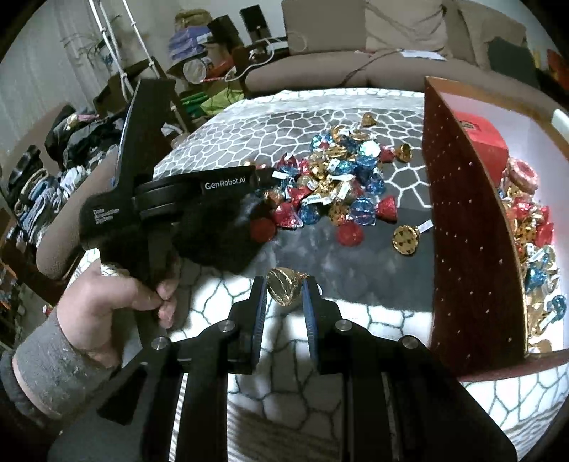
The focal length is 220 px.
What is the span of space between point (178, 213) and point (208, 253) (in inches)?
3.65

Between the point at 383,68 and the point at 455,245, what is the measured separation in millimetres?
885

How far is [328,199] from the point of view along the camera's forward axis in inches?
7.11

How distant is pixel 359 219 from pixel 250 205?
114 millimetres

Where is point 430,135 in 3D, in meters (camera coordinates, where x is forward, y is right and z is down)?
(0.164, 0.144, -0.091)

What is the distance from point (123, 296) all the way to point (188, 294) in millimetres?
77

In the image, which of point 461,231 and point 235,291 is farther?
point 235,291

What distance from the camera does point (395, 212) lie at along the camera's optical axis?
0.16 meters

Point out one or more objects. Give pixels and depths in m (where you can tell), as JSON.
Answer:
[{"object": "grey honeycomb-patterned blanket", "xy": [227, 295], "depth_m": 0.167}, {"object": "dark red box", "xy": [461, 221], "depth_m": 0.088}, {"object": "gold candy", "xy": [285, 286], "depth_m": 0.120}, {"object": "red carton", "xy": [480, 137]}]

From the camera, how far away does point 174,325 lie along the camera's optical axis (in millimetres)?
160

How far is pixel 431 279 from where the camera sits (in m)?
0.13

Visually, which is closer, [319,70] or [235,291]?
[235,291]

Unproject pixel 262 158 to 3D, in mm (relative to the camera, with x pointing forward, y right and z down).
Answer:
(290, -28, -97)

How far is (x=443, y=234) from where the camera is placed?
121 millimetres

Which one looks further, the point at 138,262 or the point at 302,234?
the point at 302,234

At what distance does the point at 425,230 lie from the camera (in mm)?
152

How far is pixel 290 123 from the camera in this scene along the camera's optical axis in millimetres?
342

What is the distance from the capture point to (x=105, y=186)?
626mm
